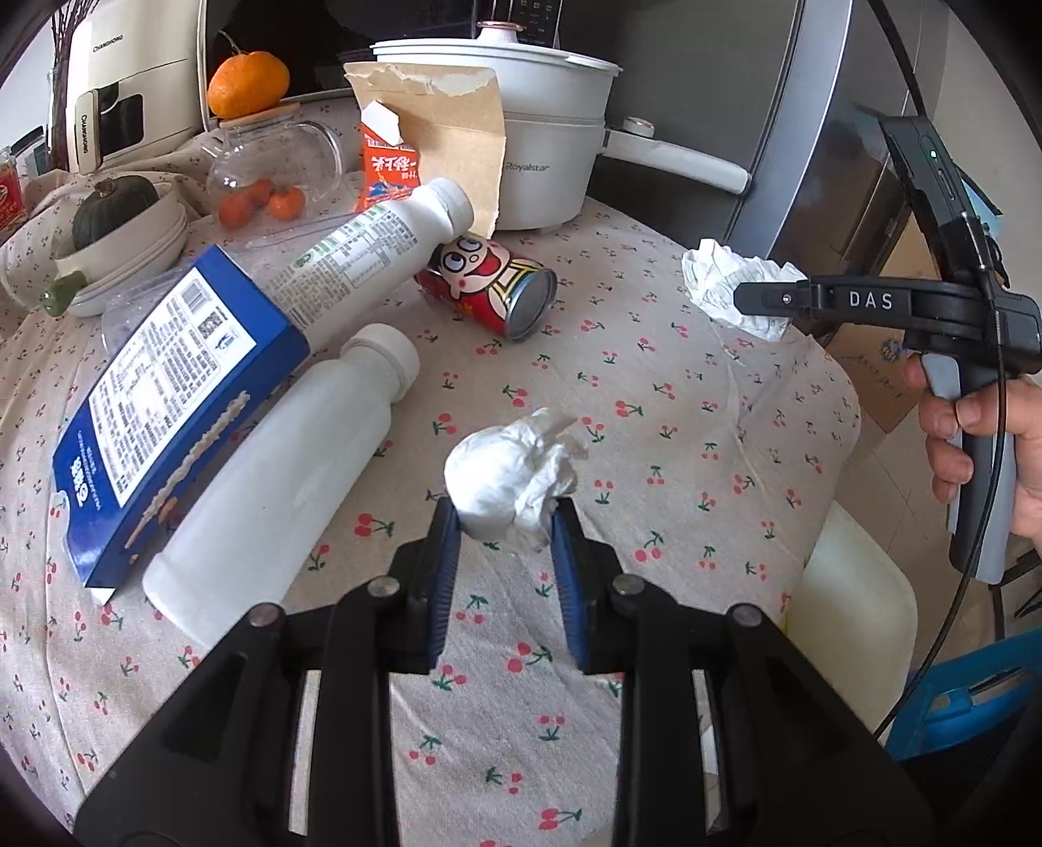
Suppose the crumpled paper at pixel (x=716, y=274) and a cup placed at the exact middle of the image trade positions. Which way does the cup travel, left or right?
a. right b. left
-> a.
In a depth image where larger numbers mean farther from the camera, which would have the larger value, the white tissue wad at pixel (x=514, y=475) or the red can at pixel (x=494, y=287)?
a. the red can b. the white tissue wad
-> a.
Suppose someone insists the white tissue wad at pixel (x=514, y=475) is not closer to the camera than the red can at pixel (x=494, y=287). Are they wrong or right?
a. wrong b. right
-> a.
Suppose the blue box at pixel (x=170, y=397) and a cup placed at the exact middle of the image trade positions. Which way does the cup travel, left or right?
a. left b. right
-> a.
